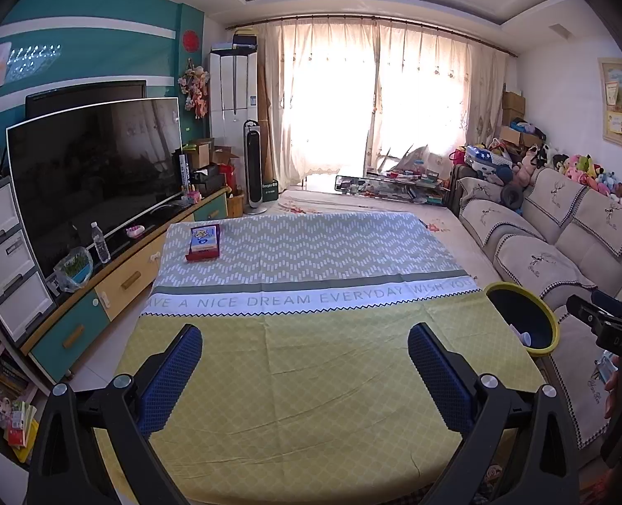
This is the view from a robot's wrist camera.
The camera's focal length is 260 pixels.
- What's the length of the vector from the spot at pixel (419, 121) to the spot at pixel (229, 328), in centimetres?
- 302.4 cm.
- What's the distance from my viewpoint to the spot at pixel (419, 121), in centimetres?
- 247.3 cm.
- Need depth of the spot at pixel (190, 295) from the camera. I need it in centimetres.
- 37.7 cm.
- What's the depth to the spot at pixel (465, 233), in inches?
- 74.1 in.
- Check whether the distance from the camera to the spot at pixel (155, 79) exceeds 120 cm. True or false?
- True.
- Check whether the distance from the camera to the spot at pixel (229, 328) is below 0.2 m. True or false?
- False.
